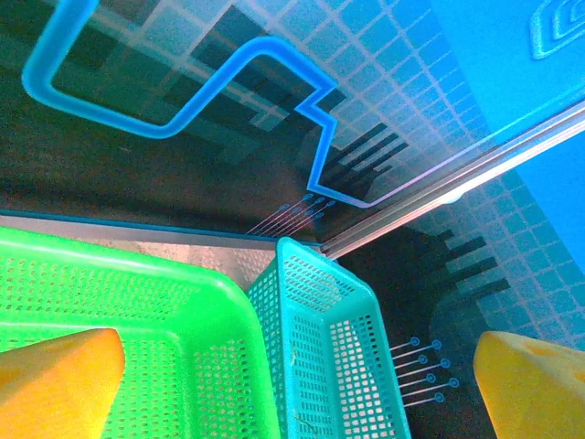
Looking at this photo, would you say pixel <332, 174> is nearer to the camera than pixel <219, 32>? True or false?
false

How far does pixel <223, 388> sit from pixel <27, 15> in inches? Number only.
13.9

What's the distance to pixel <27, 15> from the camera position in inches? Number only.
8.5

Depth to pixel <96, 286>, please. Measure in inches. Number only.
12.4

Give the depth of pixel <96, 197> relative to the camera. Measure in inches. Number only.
15.7

